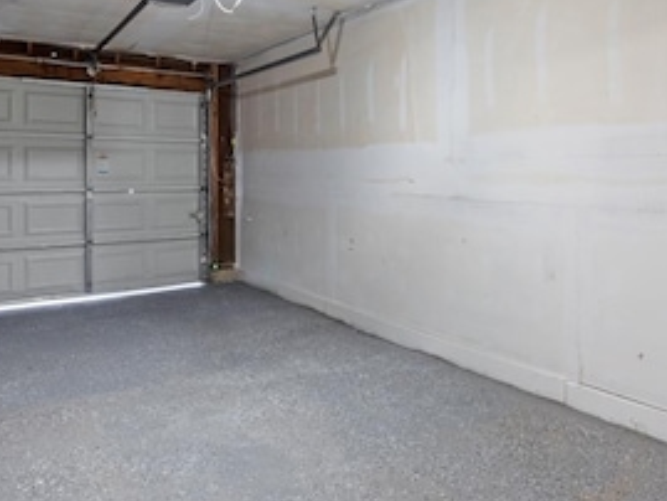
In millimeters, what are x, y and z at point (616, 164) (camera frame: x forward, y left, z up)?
(2949, -1412, 435)

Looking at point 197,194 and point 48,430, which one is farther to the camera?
point 197,194

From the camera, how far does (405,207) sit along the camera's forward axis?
4475mm

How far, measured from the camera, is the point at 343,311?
5.27 metres

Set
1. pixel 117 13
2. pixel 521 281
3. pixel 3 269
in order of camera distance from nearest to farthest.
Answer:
pixel 521 281 → pixel 117 13 → pixel 3 269

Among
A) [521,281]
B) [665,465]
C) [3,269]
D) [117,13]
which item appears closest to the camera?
[665,465]

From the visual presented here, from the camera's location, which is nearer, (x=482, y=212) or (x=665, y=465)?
(x=665, y=465)

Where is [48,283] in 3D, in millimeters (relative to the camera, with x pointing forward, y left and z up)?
(6260, 2811, -299)

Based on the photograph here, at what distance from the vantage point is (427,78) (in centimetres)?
411

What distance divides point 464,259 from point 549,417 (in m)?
1.17

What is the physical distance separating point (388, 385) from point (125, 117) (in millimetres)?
4419

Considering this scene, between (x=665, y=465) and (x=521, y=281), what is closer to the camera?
(x=665, y=465)

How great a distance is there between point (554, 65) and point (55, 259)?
202 inches

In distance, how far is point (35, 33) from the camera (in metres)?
5.55

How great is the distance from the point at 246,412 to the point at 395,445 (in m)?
0.83

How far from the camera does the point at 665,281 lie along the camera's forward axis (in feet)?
9.15

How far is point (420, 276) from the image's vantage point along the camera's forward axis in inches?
172

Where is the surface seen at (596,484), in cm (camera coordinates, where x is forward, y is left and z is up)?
(244, -105, -91)

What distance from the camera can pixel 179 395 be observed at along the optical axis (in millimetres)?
3510

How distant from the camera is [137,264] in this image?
6706 mm

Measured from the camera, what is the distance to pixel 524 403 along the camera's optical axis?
333 centimetres

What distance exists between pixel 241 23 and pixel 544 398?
374 centimetres

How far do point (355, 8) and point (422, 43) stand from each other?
0.81 meters
